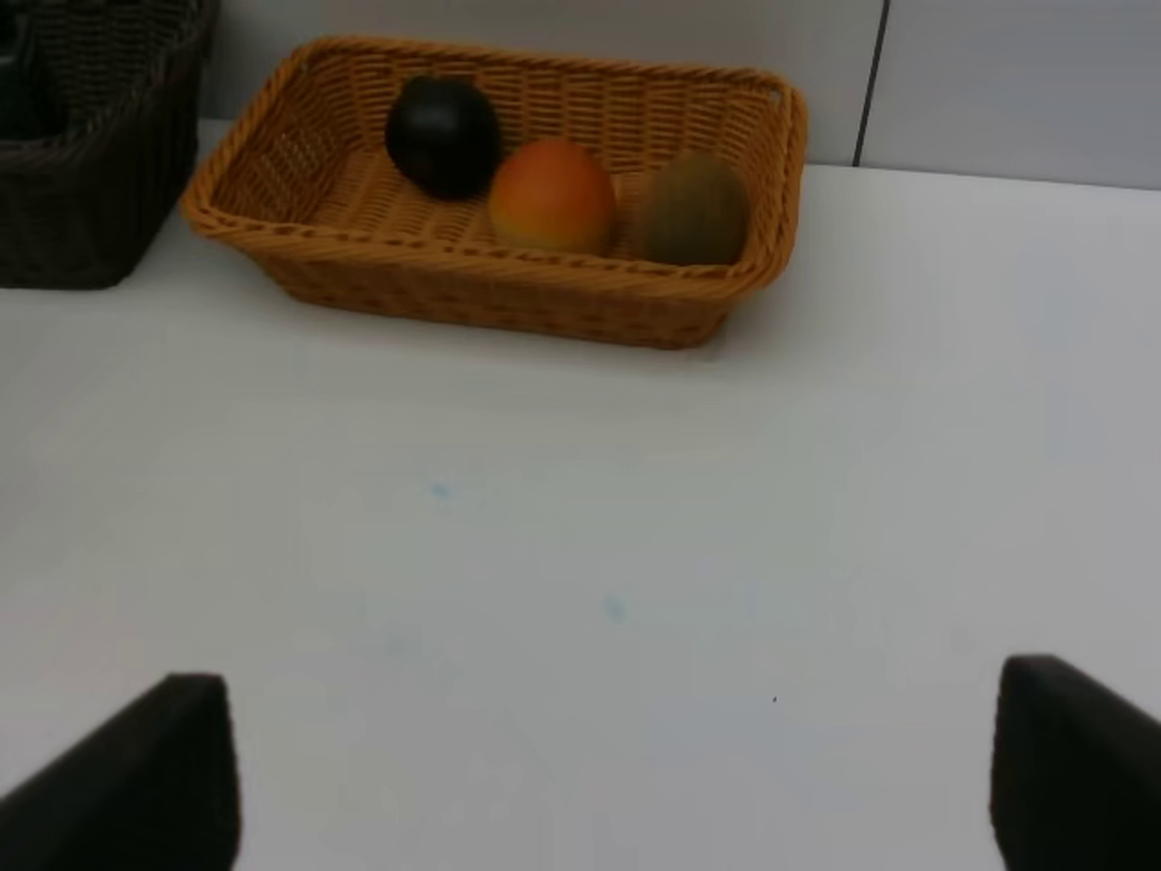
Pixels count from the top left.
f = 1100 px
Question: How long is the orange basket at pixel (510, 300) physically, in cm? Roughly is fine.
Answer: Lengthwise, the orange basket at pixel (510, 300) comes in at around 30 centimetres.

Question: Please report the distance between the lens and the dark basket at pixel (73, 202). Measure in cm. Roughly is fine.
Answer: The distance from the camera to the dark basket at pixel (73, 202) is 54 centimetres.

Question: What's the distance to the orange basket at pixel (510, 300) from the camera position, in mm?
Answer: In camera coordinates, the orange basket at pixel (510, 300) has a depth of 532 millimetres.

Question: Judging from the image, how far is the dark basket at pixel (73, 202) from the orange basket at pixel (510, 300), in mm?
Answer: The 3D distance between the dark basket at pixel (73, 202) and the orange basket at pixel (510, 300) comes to 217 millimetres.

